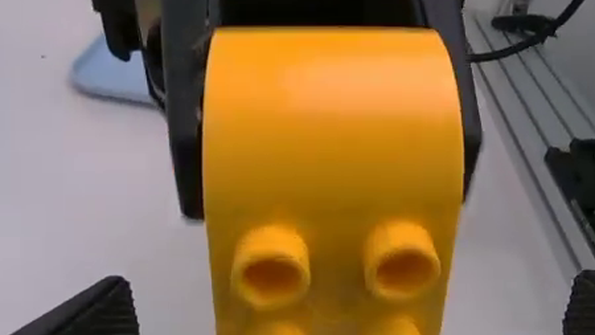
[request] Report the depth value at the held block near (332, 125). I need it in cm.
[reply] 6.3 cm
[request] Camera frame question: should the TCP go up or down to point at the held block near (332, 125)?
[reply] Up
